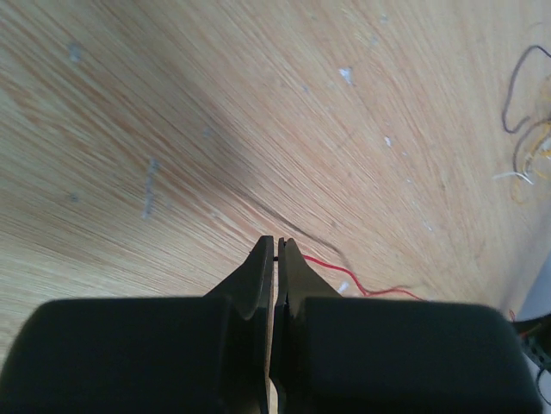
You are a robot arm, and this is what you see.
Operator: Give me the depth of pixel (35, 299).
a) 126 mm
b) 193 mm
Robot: a)
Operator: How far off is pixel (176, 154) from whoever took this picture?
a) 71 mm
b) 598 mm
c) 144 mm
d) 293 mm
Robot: c)
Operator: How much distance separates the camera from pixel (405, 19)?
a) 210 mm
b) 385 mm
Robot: a)
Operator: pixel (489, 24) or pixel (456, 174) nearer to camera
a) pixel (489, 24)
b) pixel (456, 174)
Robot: a)
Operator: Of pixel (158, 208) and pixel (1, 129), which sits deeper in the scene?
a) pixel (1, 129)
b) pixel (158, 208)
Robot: b)
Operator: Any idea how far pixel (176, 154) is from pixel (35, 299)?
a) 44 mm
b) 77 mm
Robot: b)
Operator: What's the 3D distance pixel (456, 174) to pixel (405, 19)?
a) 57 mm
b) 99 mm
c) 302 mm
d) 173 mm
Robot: d)
